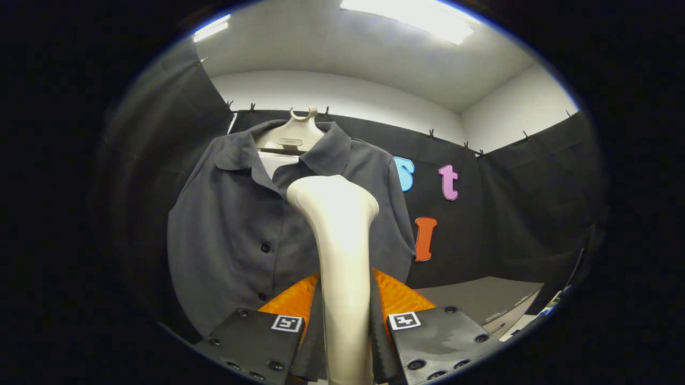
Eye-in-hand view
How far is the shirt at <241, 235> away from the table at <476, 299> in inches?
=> About 25.1 inches
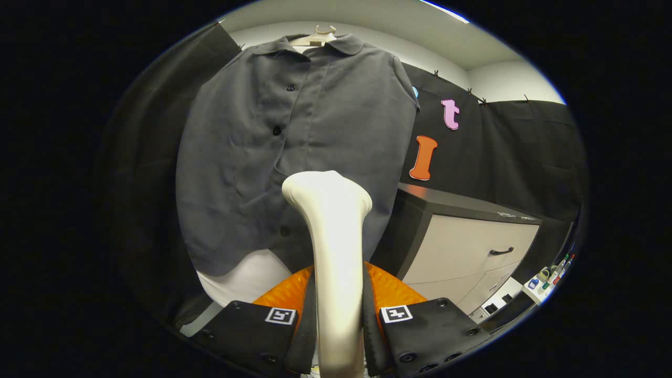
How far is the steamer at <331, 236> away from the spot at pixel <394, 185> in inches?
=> About 7.2 inches
